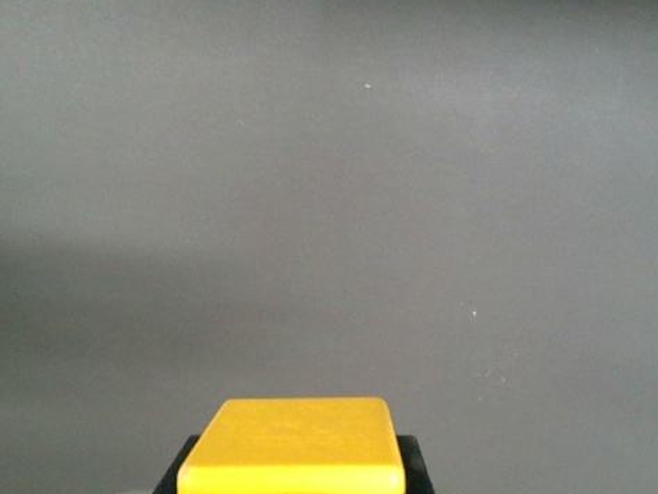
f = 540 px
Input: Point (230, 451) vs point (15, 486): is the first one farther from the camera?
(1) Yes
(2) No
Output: 2
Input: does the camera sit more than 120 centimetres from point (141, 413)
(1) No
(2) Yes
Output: 1
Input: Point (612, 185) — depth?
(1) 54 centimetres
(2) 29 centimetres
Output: 1
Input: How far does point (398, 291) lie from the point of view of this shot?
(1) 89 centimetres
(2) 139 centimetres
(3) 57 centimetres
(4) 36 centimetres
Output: 3
